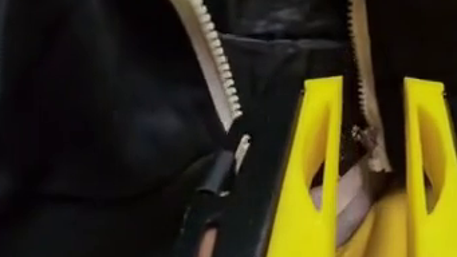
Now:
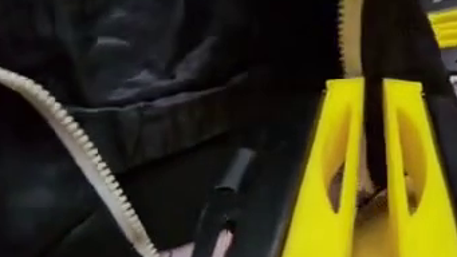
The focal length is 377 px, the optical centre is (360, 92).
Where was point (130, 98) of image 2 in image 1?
[274, 33]
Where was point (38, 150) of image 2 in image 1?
[170, 70]
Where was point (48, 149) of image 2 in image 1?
[183, 71]
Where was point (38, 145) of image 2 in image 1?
[171, 65]
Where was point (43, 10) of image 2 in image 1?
out of view
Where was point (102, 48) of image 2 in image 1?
out of view
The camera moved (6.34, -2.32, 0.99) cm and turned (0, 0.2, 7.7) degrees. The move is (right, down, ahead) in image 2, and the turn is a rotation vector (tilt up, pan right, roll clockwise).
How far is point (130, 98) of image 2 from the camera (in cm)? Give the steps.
In image 1: (274, 33)
Lens distortion: too large to triangulate
Estimated depth ≈ 15.5 cm
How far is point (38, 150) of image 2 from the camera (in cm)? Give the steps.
In image 1: (170, 70)
Lens distortion: too large to triangulate
Estimated depth ≈ 12.3 cm
